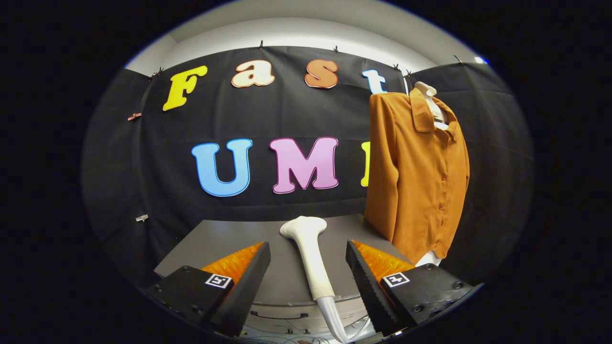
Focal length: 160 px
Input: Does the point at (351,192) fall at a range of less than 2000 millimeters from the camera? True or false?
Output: true
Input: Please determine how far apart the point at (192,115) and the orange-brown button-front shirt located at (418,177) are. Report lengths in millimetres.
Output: 1038 millimeters
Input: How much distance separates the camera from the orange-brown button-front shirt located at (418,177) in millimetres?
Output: 333 millimeters
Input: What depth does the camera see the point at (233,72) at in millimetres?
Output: 619 millimeters
